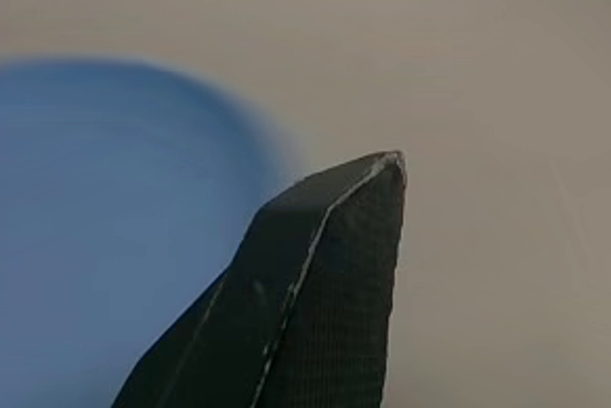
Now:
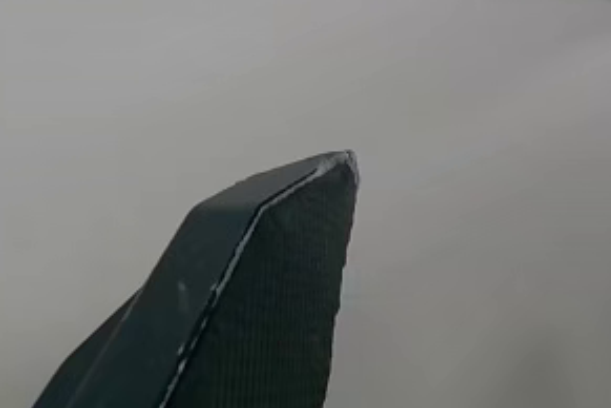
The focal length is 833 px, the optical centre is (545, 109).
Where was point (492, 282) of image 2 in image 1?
out of view
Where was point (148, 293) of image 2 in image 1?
on the gripper
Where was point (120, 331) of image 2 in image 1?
on the gripper
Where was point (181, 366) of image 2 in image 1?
on the gripper
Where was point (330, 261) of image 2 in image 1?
on the gripper
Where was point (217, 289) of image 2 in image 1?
on the gripper
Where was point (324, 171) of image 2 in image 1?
on the gripper
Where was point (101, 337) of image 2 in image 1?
on the gripper
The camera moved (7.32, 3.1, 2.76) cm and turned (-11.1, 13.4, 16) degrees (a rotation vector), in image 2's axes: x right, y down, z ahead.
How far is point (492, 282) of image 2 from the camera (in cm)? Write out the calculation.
Match in image 1: out of view, so can't triangulate
Depth by eye ≈ 15.0 cm
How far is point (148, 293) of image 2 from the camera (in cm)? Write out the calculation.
Match in image 1: it moves with the camera, so can't triangulate
Depth by eye ≈ 6.6 cm
